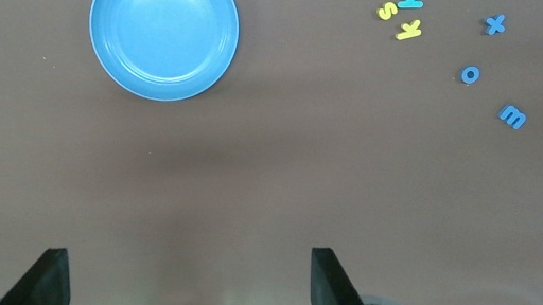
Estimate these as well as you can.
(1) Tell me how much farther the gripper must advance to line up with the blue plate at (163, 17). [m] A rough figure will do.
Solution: 0.41
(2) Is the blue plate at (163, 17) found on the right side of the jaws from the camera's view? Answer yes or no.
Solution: no
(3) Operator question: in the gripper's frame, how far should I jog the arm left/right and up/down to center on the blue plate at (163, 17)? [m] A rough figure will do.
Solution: left by 0.06, up by 0.14
